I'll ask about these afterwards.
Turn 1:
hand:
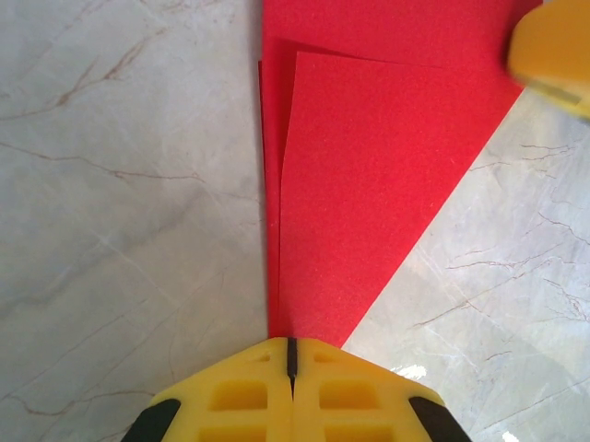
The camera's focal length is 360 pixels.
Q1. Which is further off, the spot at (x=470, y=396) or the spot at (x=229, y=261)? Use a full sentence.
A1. Ranking the spot at (x=470, y=396) and the spot at (x=229, y=261) by depth, the farther comes out as the spot at (x=470, y=396).

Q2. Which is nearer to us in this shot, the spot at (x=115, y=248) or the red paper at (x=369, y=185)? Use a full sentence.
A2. For the spot at (x=115, y=248) versus the red paper at (x=369, y=185), closer to the camera is the spot at (x=115, y=248).

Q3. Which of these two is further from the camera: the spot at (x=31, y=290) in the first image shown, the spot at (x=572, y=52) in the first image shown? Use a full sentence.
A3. Comparing the spot at (x=31, y=290) in the first image shown with the spot at (x=572, y=52) in the first image shown, the object at greater depth is the spot at (x=572, y=52) in the first image shown.

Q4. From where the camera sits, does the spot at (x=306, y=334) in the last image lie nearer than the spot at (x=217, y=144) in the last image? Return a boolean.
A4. false

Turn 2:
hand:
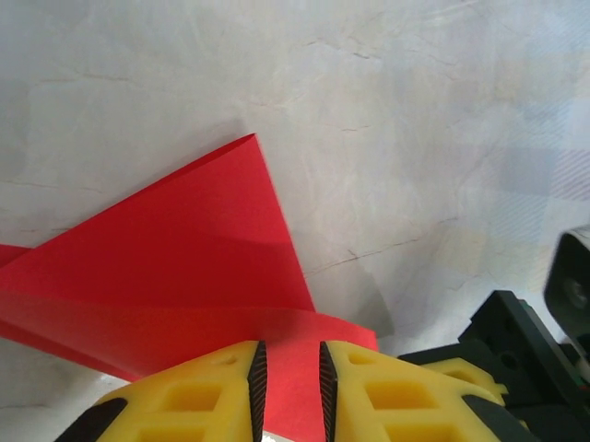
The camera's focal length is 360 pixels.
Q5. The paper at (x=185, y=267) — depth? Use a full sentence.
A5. The camera's distance to the paper at (x=185, y=267) comes out to 90 mm.

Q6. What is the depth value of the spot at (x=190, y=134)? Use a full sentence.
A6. Relative to the camera, the spot at (x=190, y=134) sits at a depth of 95 mm.

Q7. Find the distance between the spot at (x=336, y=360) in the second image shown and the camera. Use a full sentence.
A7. The spot at (x=336, y=360) in the second image shown lies at roughly 76 mm from the camera.

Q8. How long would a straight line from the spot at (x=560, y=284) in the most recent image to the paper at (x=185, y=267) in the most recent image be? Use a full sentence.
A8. In the real scene, the spot at (x=560, y=284) in the most recent image and the paper at (x=185, y=267) in the most recent image are separated by 119 mm, point to point.

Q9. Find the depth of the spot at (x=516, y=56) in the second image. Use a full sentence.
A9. The camera is separated from the spot at (x=516, y=56) in the second image by 235 mm.

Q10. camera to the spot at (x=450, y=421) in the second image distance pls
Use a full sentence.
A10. The z-distance from the camera to the spot at (x=450, y=421) in the second image is 56 mm.

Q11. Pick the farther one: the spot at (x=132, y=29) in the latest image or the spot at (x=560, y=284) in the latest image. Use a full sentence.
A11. Of the two, the spot at (x=132, y=29) in the latest image and the spot at (x=560, y=284) in the latest image, the farther is the spot at (x=560, y=284) in the latest image.

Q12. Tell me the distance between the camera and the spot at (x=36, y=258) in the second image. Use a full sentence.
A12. Looking through the camera, the spot at (x=36, y=258) in the second image is about 74 mm away.

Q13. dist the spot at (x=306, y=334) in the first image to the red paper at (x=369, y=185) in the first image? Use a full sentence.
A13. A straight line from the spot at (x=306, y=334) in the first image to the red paper at (x=369, y=185) in the first image would be 42 mm long.

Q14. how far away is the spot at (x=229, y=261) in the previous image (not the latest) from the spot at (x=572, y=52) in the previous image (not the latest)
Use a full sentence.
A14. Taking depth into account, the spot at (x=572, y=52) in the previous image (not the latest) and the spot at (x=229, y=261) in the previous image (not the latest) are 99 mm apart.

